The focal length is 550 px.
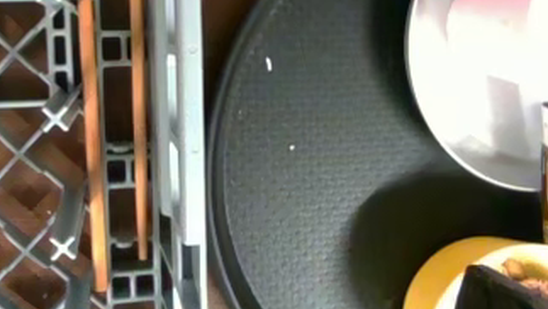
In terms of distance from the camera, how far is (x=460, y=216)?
37.8 centimetres

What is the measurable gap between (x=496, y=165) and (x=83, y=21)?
0.26 metres

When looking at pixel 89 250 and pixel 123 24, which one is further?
pixel 89 250

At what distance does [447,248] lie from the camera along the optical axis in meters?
0.37

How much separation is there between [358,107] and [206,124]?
0.10m

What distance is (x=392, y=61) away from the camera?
1.129 feet

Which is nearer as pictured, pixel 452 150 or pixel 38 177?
pixel 38 177

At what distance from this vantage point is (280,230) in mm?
345

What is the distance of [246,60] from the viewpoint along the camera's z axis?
12.30 inches

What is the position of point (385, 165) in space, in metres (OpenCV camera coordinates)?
(0.067, 0.006, 0.356)

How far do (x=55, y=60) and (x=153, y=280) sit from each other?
137 mm

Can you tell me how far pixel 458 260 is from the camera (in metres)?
0.35

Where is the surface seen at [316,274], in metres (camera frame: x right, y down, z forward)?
(0.025, 0.074, 0.358)

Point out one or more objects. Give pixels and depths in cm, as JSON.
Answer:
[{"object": "round tray", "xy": [324, 172], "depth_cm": 34.6}, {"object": "plate", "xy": [477, 121], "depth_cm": 36.3}]

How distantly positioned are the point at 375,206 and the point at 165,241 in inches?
5.43

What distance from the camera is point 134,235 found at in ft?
1.02

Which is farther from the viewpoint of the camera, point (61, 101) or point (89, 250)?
point (89, 250)

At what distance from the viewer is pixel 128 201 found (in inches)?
12.14
